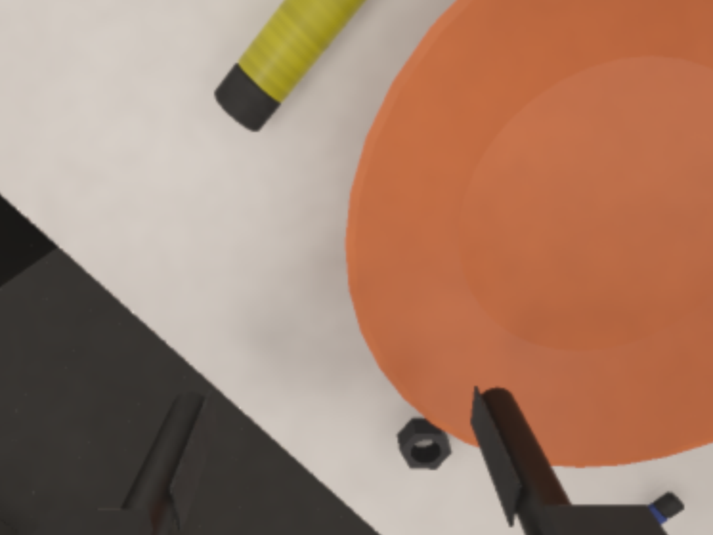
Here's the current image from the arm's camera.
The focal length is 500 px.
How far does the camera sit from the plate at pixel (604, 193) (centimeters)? 17.3 centimeters
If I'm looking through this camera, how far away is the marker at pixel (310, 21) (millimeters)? 138 millimeters
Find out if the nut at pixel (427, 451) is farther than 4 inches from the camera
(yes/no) yes
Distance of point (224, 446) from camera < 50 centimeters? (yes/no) no
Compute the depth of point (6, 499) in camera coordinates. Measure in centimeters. 134.1 centimeters
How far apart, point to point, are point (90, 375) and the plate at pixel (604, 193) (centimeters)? 129.1 centimeters
